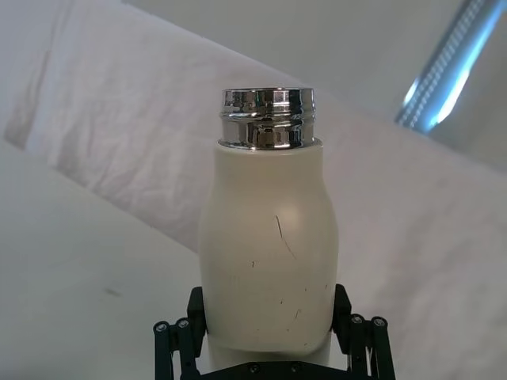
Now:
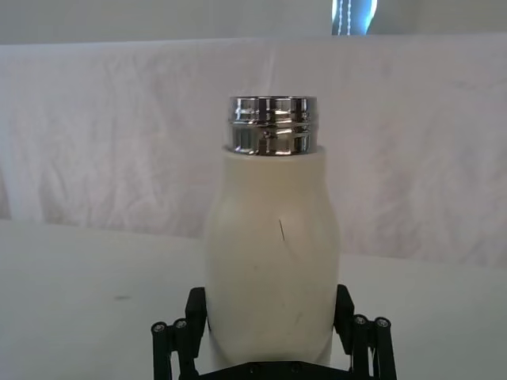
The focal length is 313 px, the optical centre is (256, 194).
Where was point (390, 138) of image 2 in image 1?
[416, 242]
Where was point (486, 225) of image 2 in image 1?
[468, 359]
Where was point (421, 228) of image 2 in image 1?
[408, 335]
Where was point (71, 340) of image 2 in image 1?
[52, 321]
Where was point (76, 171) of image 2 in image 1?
[110, 135]
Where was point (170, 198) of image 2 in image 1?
[187, 201]
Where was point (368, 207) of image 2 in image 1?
[368, 294]
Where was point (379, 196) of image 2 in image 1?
[382, 289]
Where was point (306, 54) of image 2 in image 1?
[376, 134]
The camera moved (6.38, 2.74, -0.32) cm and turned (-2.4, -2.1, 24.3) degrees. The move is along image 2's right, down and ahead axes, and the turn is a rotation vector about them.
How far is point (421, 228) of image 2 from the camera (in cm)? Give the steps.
Match in image 1: (408, 335)
Lens distortion: small
With the camera's turn undone = (408, 335) rotated by (2.4, 2.1, -24.3) degrees = (463, 245)
Shift in x = 463 - 421 = 42 px
Pixels from centre = 463 - 256 = 207 px
Depth = (focal length * move right - pixels from centre * move ahead) / shift = (313 * 6.38 - 207 * (-0.32)) / 42 = (1996.94 - (-66.24)) / 42 = 2063.18 / 42 = 49.1 cm
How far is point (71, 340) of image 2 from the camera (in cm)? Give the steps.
Match in image 1: (52, 321)
Lens distortion: small
With the camera's turn undone = (52, 321) rotated by (2.4, 2.1, -24.3) degrees = (136, 371)
Shift in x = 136 - 71 = 65 px
Pixels from centre = 136 - 256 = -120 px
Depth = (focal length * move right - pixels from centre * move ahead) / shift = (313 * 6.38 - (-120) * (-0.32)) / 65 = (1996.94 - 38.4) / 65 = 1958.54 / 65 = 30.1 cm
